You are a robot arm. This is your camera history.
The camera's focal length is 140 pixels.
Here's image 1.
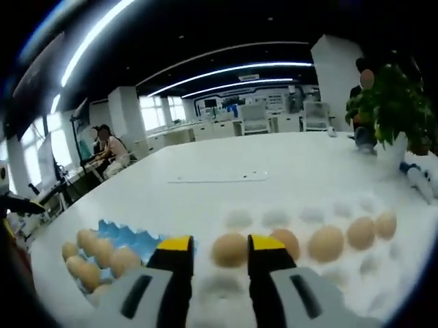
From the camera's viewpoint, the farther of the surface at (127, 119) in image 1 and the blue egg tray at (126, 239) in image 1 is the surface at (127, 119) in image 1.
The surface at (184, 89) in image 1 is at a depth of 17 ft.
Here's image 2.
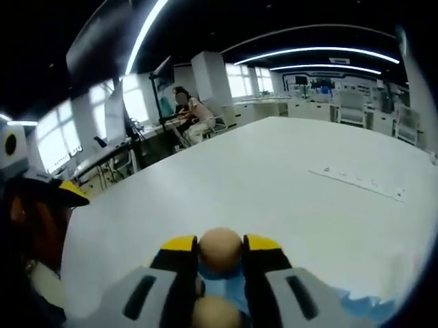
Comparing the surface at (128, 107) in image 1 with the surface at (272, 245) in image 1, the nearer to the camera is the surface at (272, 245) in image 1.
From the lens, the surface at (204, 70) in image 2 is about 11 ft away.
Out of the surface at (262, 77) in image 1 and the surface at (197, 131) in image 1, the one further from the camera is the surface at (262, 77) in image 1.
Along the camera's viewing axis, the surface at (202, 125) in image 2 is 7 ft out.
